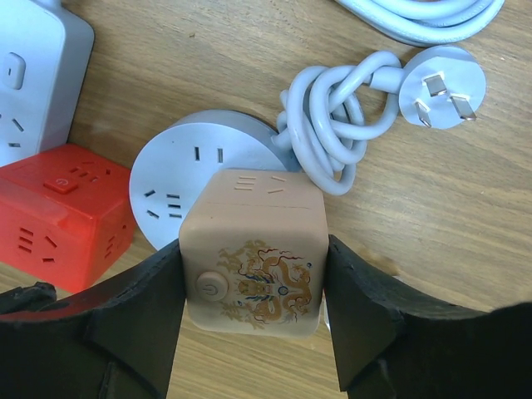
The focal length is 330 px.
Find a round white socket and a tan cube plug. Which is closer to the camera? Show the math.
Round white socket: at (179, 171), depth ≈ 17.9 cm
Tan cube plug: at (253, 249), depth ≈ 11.9 cm
Comparison: 11.9 < 17.9
Closer to the camera: tan cube plug
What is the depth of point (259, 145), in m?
0.165
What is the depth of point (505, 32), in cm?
15.9
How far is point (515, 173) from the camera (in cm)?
18.5
